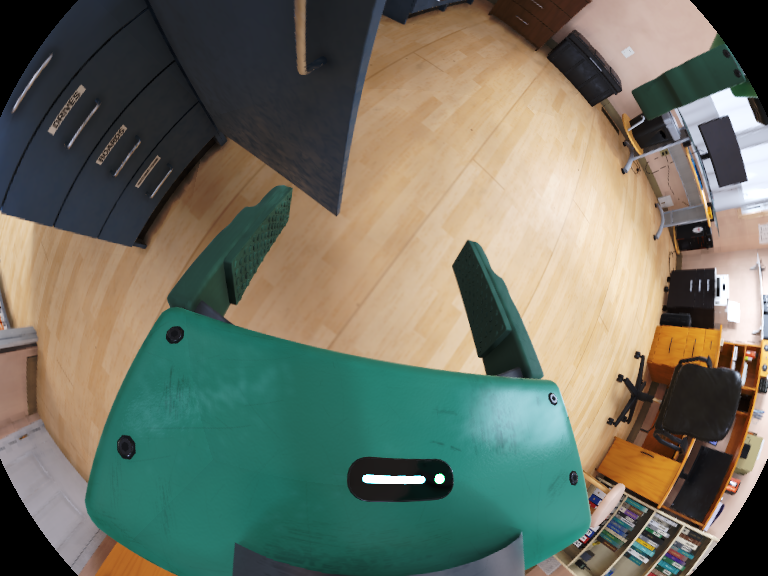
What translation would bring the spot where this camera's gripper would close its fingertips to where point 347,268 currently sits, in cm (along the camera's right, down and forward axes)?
(-11.5, -2.9, 66.8)

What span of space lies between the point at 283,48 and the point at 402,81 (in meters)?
0.953

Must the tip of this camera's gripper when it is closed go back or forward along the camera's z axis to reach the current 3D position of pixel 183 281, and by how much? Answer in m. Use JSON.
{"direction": "back", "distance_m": 0.082}

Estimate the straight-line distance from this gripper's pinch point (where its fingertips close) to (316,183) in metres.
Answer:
0.490

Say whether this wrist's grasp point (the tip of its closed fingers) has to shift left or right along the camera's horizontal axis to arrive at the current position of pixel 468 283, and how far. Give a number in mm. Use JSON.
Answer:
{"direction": "right", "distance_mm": 49}

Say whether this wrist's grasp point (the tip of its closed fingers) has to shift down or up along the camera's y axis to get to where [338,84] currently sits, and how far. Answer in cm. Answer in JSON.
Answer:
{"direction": "up", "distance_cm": 19.1}

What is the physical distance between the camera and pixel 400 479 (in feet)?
0.109

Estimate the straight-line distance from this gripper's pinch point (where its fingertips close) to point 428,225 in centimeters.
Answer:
77.0

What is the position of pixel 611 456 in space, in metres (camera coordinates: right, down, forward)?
(1.876, 1.390, 1.137)

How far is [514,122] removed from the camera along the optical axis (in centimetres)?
99.1

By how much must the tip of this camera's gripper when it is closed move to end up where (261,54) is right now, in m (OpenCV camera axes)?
(-0.160, -0.276, 0.063)

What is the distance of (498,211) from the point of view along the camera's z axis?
941 millimetres

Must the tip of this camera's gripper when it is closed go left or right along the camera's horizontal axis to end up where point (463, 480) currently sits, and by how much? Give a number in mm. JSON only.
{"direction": "right", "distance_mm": 17}

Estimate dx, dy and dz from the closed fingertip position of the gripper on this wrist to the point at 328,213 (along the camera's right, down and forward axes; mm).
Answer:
(-180, -211, 656)

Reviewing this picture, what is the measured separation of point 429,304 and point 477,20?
2087 mm

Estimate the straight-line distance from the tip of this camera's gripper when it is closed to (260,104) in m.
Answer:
0.420

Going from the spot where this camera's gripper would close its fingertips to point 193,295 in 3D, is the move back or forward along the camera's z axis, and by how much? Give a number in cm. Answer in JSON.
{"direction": "back", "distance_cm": 8.4}

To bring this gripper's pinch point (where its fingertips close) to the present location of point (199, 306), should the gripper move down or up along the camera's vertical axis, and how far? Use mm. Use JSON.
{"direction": "down", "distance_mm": 40}

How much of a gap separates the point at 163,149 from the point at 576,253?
69.58 inches

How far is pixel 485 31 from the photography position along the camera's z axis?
3.316ft
